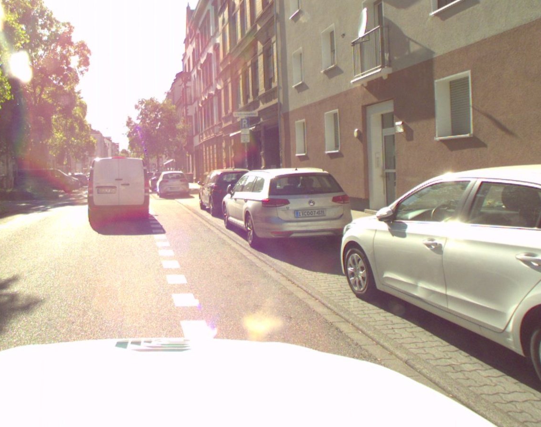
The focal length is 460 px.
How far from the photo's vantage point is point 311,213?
28.3 ft

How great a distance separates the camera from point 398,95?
41.7 ft

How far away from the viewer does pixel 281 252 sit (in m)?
8.48

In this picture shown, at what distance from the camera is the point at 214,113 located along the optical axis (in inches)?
1472

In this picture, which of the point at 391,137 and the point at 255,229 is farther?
the point at 391,137

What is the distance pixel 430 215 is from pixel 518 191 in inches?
29.3

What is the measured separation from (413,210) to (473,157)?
623 centimetres

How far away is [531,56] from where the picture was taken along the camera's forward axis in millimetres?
9023

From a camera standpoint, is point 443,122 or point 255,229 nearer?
point 255,229

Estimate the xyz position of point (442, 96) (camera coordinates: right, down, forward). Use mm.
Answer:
(3620, -2632, 11429)

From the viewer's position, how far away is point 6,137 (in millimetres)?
25431

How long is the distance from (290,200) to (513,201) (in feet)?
14.7

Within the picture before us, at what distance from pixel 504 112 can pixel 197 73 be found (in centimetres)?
3842

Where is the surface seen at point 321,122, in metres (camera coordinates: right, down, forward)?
(1.64, -3.23, 17.18)

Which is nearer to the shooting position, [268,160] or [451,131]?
[451,131]

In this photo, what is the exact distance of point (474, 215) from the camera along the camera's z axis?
4.42m

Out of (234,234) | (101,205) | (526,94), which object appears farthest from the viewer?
(101,205)

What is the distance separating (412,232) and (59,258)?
5.44m

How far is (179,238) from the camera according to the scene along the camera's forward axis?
388 inches

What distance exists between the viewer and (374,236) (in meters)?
5.41

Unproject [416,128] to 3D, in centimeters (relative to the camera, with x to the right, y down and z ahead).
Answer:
(327, -206, 1215)

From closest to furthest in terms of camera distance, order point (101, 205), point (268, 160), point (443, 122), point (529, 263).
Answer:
point (529, 263) < point (443, 122) < point (101, 205) < point (268, 160)

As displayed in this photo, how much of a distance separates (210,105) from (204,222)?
89.8 ft
